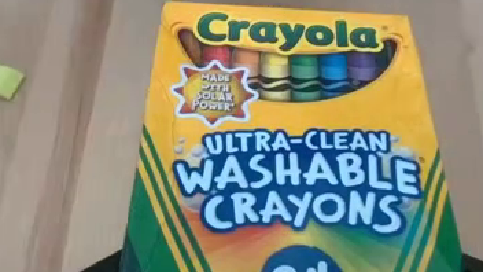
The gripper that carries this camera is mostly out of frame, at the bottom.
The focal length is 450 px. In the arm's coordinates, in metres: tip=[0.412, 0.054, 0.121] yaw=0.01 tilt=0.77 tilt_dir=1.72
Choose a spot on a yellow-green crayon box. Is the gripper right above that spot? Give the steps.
Yellow-green crayon box: pixel (286, 171)
Going straight down, the gripper lands at: (282, 261)
Offset right in the picture ≈ 0.002 m
Offset up in the picture ≈ 0.014 m
Picture right, in the arm's axes = (cos(yaw), sin(yaw)) = (cos(0.01), sin(0.01)) = (1.000, 0.010)
Picture up, in the arm's axes = (-sin(yaw), cos(yaw)) = (-0.010, 1.000)
Move = offset right * picture right + offset up * picture up = 0.002 * (1.000, 0.010) + 0.014 * (-0.010, 1.000) = (0.002, 0.014) m
Target = tip + move = (0.412, 0.054) + (0.002, 0.014) = (0.414, 0.068) m
Distance to move = sqrt(0.002^2 + 0.014^2) = 0.014 m
Lined up (within 0.02 m)? 0.014 < 0.02, so yes
